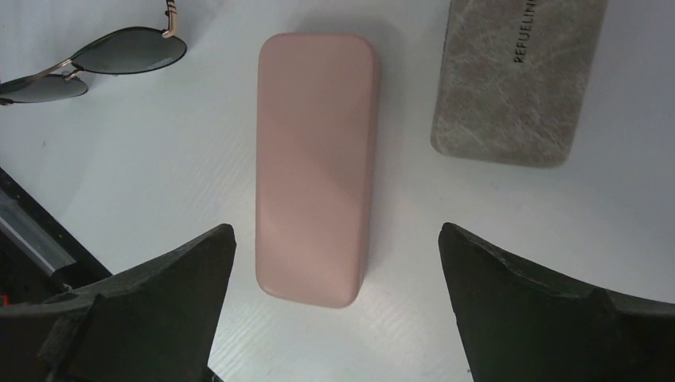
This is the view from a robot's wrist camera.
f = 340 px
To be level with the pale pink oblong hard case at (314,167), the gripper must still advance 55 millimetres.
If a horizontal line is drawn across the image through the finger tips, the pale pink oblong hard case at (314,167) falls above it.
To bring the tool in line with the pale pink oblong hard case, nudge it left.
